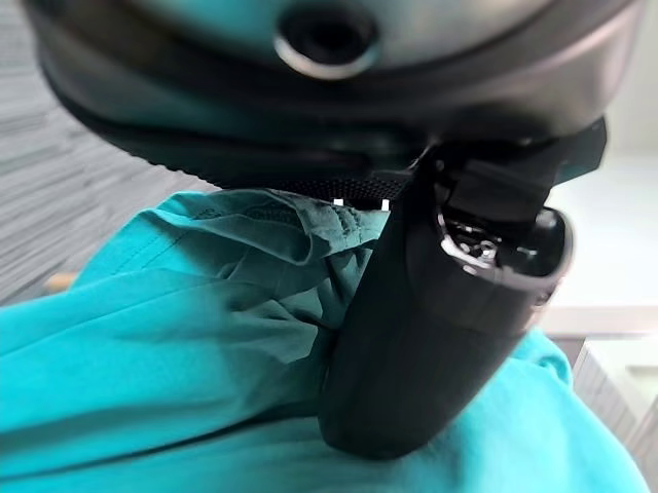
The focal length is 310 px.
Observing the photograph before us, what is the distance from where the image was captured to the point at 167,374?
8.3 cm

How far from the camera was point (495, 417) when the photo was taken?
0.09 m

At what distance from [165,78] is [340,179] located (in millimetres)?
47

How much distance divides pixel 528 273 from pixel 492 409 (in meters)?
0.05

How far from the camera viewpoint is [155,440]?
3.25 inches

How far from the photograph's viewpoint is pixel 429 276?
0.06 meters

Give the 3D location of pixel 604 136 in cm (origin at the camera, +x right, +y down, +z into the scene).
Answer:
(5.1, -2.4, 6.0)

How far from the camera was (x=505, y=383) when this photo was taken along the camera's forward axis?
3.76 inches

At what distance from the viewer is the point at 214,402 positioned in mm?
83

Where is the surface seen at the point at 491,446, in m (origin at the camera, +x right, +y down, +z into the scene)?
(0.040, 0.050, 0.083)

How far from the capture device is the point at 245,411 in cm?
8.4

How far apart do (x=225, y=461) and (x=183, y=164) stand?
2.95 inches

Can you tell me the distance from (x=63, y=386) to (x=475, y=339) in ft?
0.36

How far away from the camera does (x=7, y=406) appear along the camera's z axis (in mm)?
87

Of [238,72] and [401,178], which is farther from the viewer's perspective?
[401,178]

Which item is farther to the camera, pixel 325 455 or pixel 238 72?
pixel 325 455

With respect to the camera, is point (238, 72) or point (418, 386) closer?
point (238, 72)

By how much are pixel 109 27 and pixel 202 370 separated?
7.4 cm

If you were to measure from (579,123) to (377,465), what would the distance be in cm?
9.0

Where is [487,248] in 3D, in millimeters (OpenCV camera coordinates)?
(30, -2, 64)

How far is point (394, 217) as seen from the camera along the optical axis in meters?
0.07
